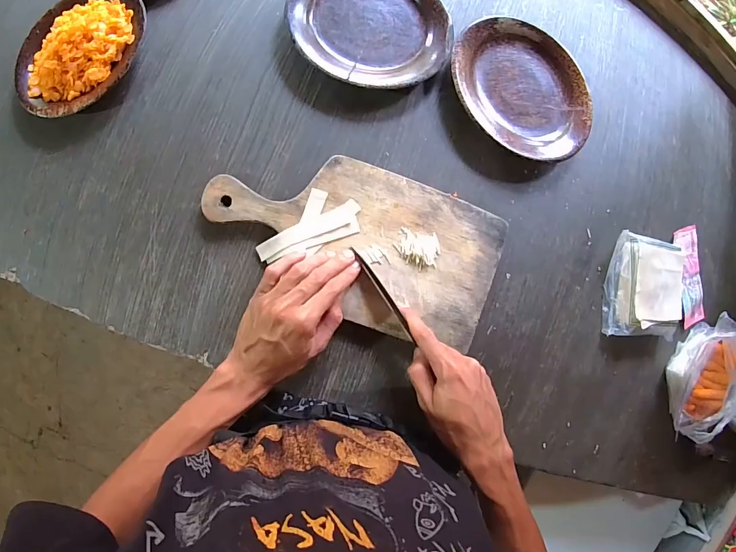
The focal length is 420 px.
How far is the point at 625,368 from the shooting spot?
20.62 inches

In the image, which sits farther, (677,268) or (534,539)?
(677,268)

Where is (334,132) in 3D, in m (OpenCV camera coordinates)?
(-0.032, -0.156, 0.440)

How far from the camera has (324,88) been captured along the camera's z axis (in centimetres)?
43.4

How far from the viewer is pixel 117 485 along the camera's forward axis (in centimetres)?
31.0

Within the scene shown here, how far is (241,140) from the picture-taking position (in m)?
0.424

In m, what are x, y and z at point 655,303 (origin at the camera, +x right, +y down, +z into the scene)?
(0.405, 0.028, 0.486)

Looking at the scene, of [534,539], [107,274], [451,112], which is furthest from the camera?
[451,112]

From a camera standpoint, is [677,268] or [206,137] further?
[677,268]

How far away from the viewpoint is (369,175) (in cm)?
43.1

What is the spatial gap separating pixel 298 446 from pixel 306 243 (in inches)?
7.85

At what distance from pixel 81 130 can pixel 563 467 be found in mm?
769

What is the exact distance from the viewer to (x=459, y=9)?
45.9 centimetres

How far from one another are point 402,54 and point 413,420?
41.3cm

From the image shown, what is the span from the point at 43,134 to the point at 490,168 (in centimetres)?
54.3

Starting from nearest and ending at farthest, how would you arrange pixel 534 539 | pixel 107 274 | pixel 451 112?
1. pixel 534 539
2. pixel 107 274
3. pixel 451 112

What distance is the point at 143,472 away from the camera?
32.1 cm

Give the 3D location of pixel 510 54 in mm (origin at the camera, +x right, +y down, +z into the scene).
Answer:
(190, -281, 461)

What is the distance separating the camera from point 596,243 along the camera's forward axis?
0.501 meters

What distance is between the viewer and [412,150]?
1.490 ft

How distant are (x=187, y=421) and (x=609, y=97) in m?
0.686

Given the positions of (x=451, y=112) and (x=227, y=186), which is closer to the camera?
(x=227, y=186)

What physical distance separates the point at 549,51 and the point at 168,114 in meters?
0.479
